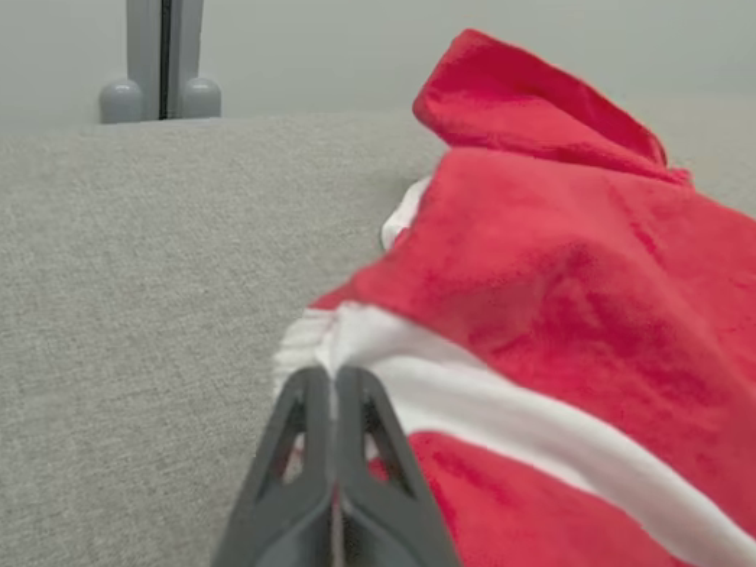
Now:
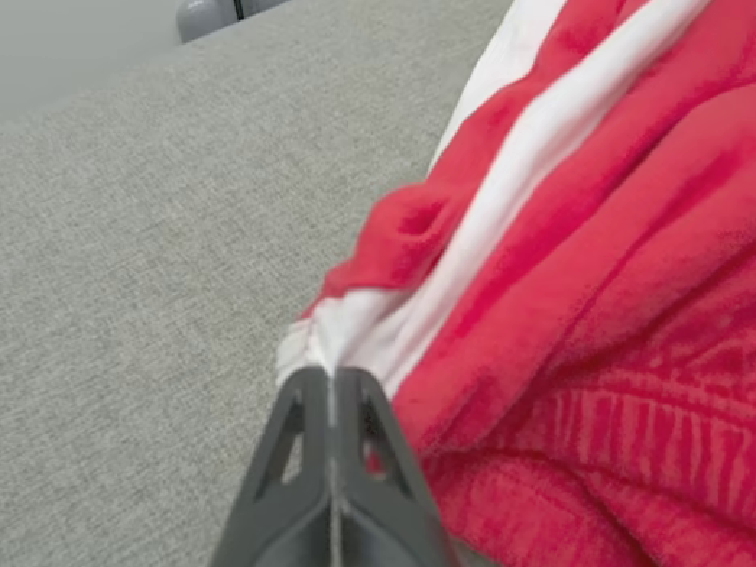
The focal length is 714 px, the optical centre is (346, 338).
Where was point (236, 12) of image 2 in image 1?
[159, 110]
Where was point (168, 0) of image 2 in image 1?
[95, 77]
